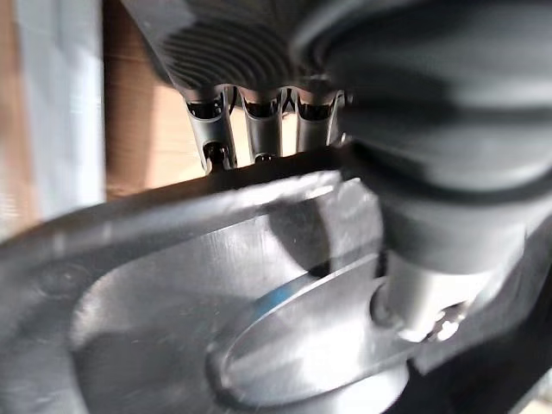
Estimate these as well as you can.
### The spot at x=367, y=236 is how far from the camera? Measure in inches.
~3.5 in

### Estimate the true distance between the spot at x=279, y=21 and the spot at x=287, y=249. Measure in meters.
~0.057 m

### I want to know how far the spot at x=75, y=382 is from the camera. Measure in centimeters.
~7.1 cm

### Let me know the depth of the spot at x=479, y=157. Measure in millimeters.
~43 mm

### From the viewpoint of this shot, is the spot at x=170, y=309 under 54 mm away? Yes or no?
No

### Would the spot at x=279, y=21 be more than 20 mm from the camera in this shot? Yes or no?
Yes

